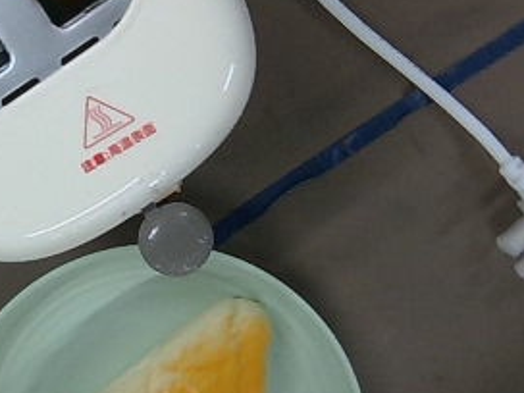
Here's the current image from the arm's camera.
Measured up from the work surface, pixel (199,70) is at 6.1 inches.
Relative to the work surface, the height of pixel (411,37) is 0.0 inches.
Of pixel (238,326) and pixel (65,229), pixel (238,326) is lower.
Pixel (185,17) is 6.1 inches above the work surface.
